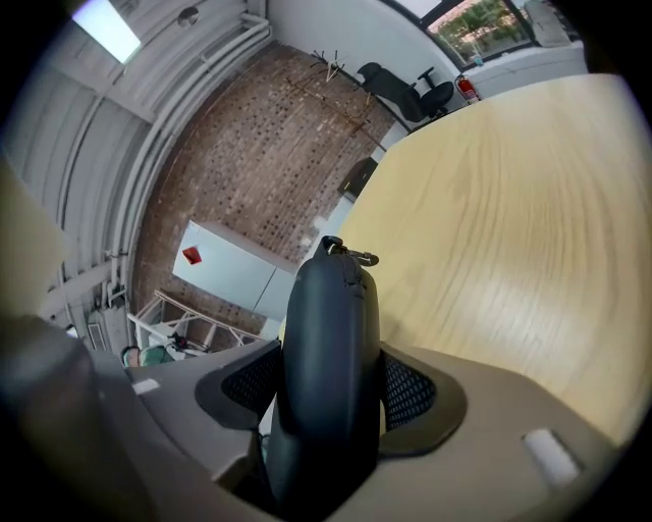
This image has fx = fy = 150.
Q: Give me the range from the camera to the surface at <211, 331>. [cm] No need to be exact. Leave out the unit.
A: 171
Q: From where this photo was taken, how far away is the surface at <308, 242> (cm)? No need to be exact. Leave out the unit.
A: 194
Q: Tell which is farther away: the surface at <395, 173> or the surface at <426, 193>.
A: surface at <395, 173>
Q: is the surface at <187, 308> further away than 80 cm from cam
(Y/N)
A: Y
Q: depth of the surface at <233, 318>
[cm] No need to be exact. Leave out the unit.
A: 200
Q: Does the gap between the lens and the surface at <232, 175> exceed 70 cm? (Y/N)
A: Y
